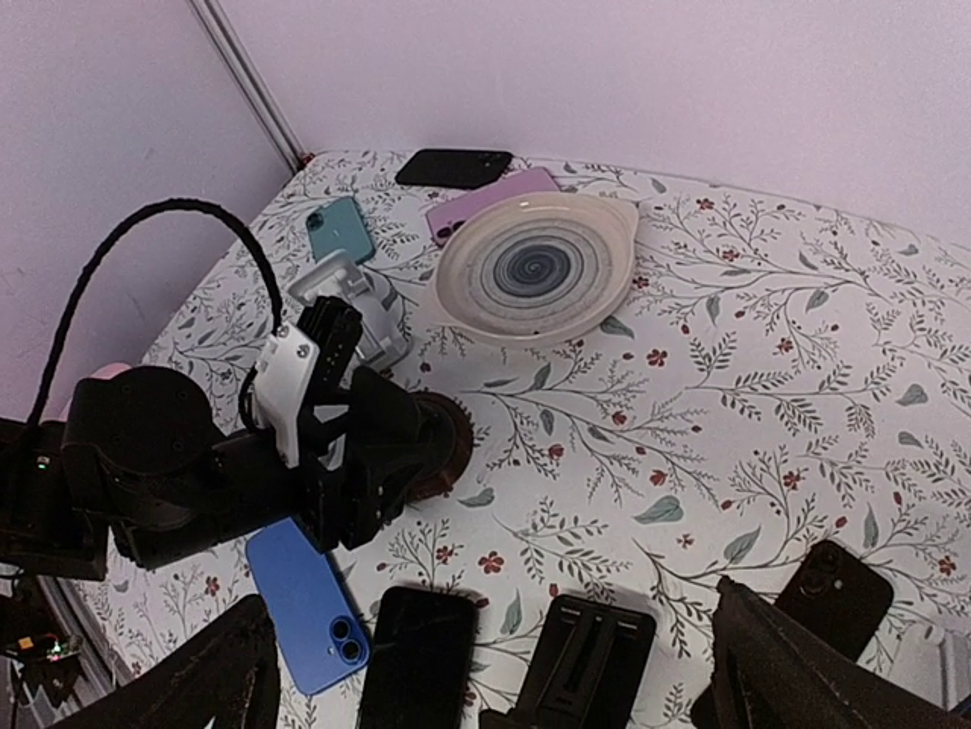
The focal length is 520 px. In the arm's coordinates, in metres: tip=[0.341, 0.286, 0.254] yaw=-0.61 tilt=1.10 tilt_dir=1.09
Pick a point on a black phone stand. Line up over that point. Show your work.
Black phone stand: pixel (587, 664)
Where the gripper would land: (588, 665)
Offset right in the image ~ -0.001 m
Offset up in the image ~ 0.001 m
Image right, in the arm's axes = (cos(yaw), sin(yaw)) = (cos(-0.61), sin(-0.61)) = (0.820, -0.573)
Image up, in the arm's axes = (-sin(yaw), cos(yaw)) = (0.573, 0.820)
Move = offset right * image right + offset up * image up = -0.001 * (0.820, -0.573) + 0.001 * (0.573, 0.820) = (0.000, 0.001) m
Target = tip + move = (0.341, 0.286) + (0.000, 0.001) = (0.341, 0.287) m
Distance to move = sqrt(0.000**2 + 0.001**2) = 0.001 m
Lined up before moving (within 0.02 m)? 0.001 < 0.02, so yes
